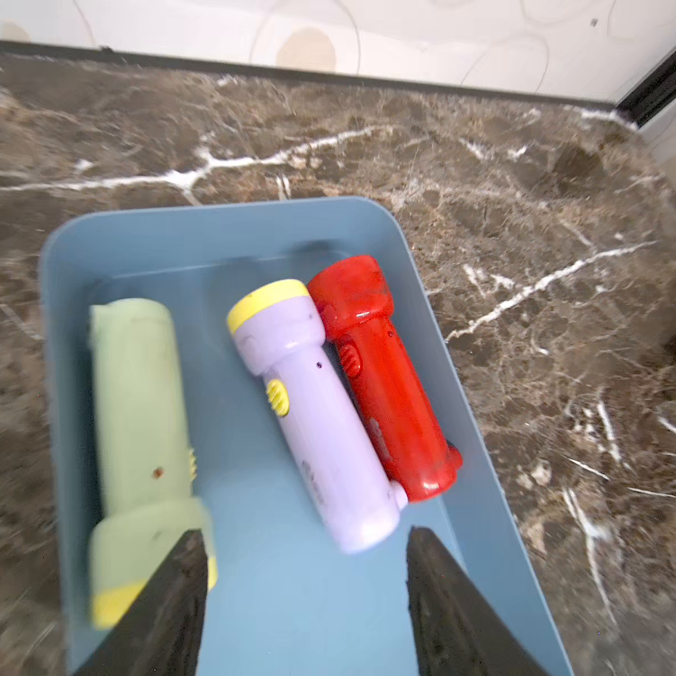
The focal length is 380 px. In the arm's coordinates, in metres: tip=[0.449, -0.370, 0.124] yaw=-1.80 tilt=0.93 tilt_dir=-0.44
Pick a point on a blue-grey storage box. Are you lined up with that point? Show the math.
Blue-grey storage box: pixel (305, 609)
Where the gripper would land if lowered vertically: (249, 539)
Gap right in the picture ≈ 0.028 m
Gap up in the picture ≈ -0.028 m
Picture right, in the arm's axes = (cos(yaw), sin(yaw)) = (cos(-1.80), sin(-1.80)) = (-0.227, -0.974)
Picture up, in the arm's axes = (-sin(yaw), cos(yaw)) = (0.974, -0.227)
Move = gap right × picture right + gap up × picture up = 0.028 × (-0.227, -0.974) + (-0.028) × (0.974, -0.227) = (-0.034, -0.021) m
Goal = tip + move = (0.449, -0.370) + (-0.034, -0.021) = (0.415, -0.391) m
Distance to move = √((-0.034)² + (-0.021)²) = 0.040 m
Lined up (within 0.02 m)? 0.040 ≥ 0.02, so no
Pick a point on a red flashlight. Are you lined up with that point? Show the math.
Red flashlight: pixel (350, 289)
Where the gripper would land if lowered vertically: (249, 539)
Gap right in the picture ≈ 0.041 m
Gap up in the picture ≈ 0.111 m
Picture right, in the arm's axes = (cos(yaw), sin(yaw)) = (cos(-1.80), sin(-1.80)) = (-0.227, -0.974)
Picture up, in the arm's axes = (-sin(yaw), cos(yaw)) = (0.974, -0.227)
Move = gap right × picture right + gap up × picture up = 0.041 × (-0.227, -0.974) + 0.111 × (0.974, -0.227) = (0.099, -0.065) m
Goal = tip + move = (0.449, -0.370) + (0.099, -0.065) = (0.548, -0.435) m
Distance to move = √(0.099² + (-0.065)²) = 0.118 m
Lined up (within 0.02 m)? 0.118 ≥ 0.02, so no
